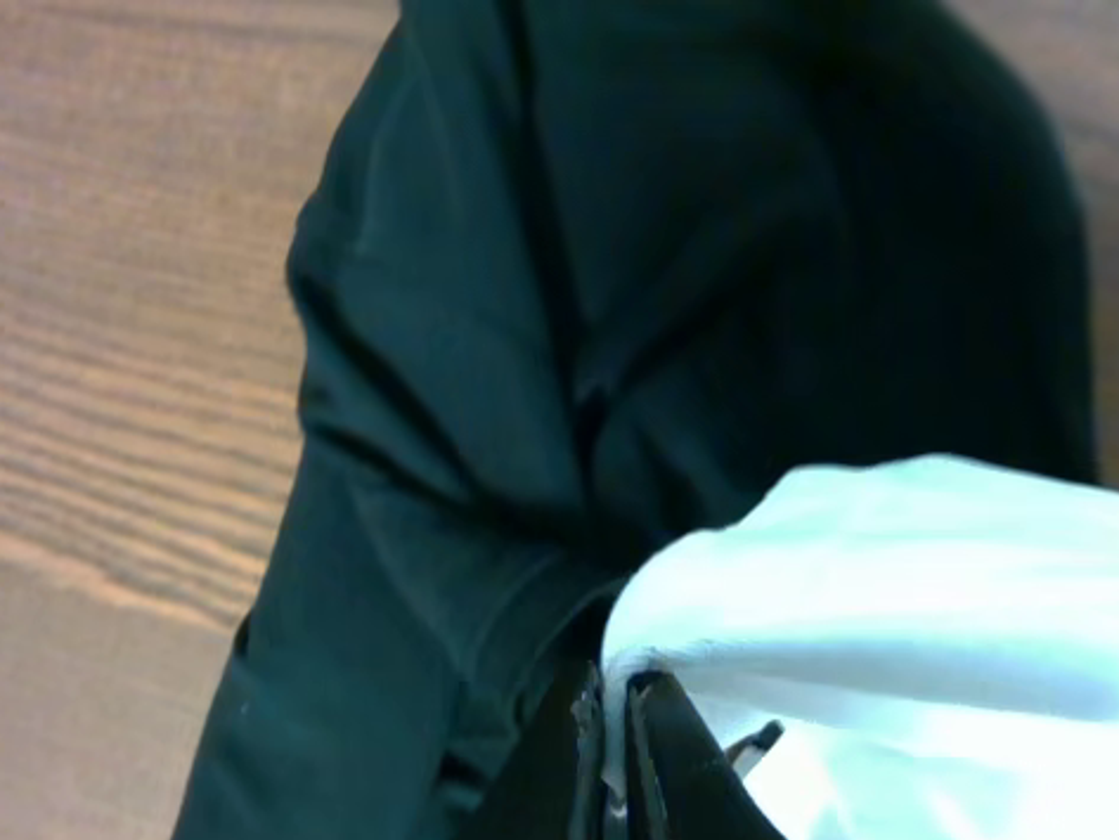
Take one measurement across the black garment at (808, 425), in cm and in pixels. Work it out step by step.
Physical size ≈ 21.9 cm
Opposite edges: (306, 425), (1089, 425)
Size in the image = 1089 − 306 = 783 px
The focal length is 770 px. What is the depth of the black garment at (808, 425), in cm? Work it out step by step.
Depth = focal length × physical size / size in the image = 770 × 21.9 / 783 = 21.5 cm
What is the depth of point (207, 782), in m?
0.22
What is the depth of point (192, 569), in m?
0.25
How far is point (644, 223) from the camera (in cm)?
22.0
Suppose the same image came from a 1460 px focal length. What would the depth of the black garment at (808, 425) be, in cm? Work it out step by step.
Depth = focal length × physical size / size in the image = 1460 × 21.9 / 783 = 40.8 cm
